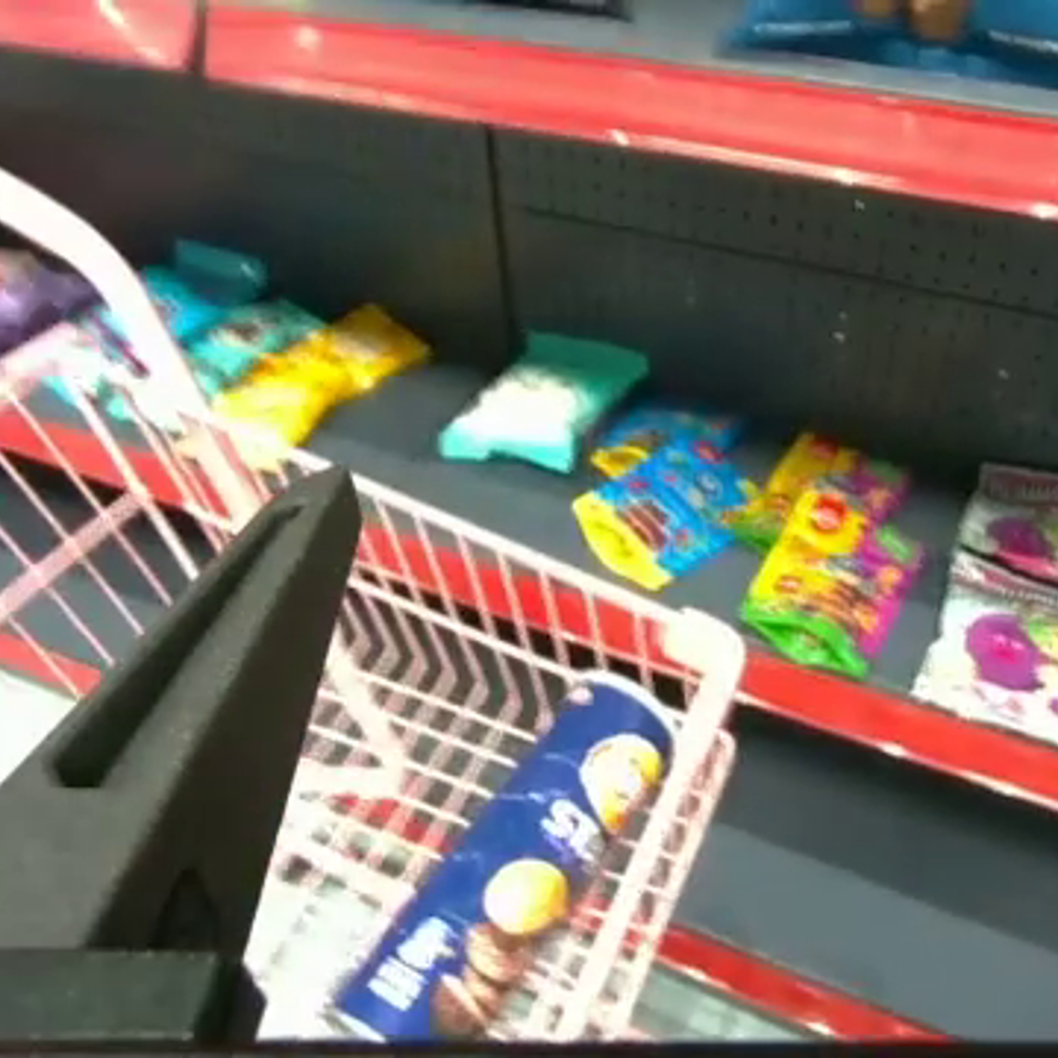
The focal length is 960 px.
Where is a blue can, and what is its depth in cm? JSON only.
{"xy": [433, 985], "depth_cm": 41.4}
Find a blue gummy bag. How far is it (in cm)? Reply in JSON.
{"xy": [536, 409], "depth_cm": 85.0}
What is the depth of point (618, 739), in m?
0.480
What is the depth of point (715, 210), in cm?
83.9
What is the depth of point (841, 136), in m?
0.454
